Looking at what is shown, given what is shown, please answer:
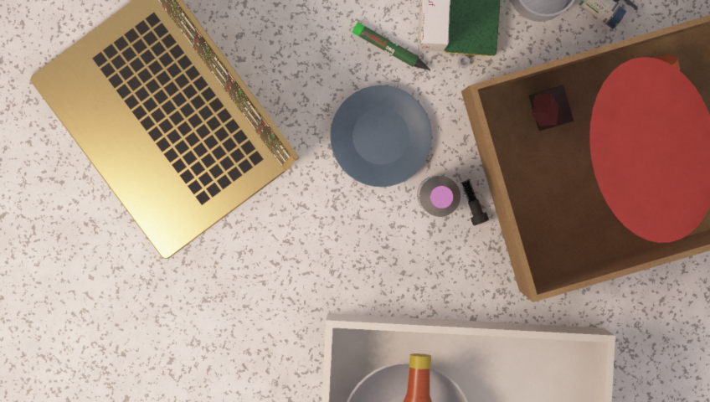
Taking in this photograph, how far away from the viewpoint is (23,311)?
2745 mm

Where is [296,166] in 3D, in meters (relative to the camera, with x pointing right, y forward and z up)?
(-0.084, 2.740, 0.050)

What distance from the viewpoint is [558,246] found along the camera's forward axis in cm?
273.8

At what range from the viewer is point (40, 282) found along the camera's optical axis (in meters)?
2.744

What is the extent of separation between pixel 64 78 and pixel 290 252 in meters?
0.410

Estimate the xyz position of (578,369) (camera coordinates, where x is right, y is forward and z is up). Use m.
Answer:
(0.322, 2.742, -0.243)

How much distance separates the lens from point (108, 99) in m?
2.726

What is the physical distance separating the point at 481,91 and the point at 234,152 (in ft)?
1.199

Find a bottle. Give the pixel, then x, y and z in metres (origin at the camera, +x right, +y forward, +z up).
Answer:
[439, 195], at (0.113, 2.559, 0.007)

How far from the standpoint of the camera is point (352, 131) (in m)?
2.734

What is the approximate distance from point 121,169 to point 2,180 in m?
0.174

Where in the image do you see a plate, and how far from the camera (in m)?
[652,149], 2.535 m

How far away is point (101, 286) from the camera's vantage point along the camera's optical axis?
2.744 meters

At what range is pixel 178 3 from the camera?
8.286ft

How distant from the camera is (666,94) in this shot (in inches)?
100.69

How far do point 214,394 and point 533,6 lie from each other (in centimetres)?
72.4
